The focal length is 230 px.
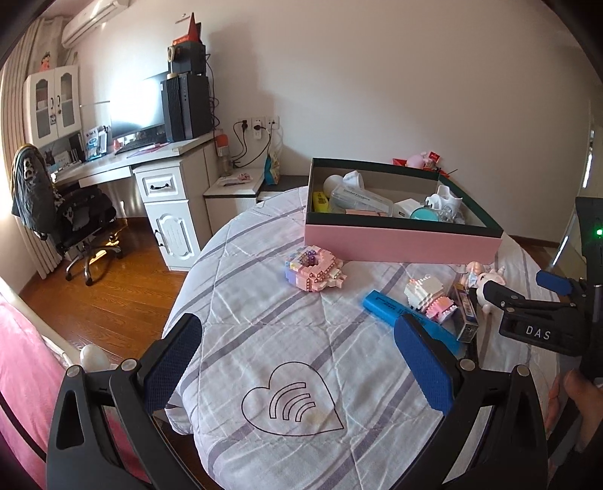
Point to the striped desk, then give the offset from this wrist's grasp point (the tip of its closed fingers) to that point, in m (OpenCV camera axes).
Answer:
(264,301), offset (-0.030, 0.017, 0.086)

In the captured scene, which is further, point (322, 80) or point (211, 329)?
point (322, 80)

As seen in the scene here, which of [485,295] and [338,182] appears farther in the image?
[338,182]

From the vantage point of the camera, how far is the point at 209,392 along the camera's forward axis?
14.1cm

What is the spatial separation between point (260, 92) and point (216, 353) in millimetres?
1440

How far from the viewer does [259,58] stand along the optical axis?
3.388 feet

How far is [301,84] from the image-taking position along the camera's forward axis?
112.8 cm

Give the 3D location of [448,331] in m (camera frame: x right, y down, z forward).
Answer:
(0.136, 0.075, 0.166)

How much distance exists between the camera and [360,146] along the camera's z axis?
1.33m

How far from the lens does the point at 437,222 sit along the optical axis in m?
0.23

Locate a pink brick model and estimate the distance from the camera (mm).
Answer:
(314, 266), 229 mm

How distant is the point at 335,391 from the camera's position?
0.14 m

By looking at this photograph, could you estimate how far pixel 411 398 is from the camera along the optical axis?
13.2cm

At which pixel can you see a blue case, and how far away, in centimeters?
(391,307), 19.7 centimeters

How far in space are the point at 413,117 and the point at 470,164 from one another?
1.944ft

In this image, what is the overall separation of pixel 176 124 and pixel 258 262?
3.740ft

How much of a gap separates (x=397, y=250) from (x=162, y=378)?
263mm

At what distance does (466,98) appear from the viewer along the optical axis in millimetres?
1009

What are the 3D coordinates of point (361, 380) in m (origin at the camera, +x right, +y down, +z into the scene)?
(0.049, 0.100, 0.150)

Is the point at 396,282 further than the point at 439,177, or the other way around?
the point at 439,177

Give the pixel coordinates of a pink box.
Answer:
(398, 245)
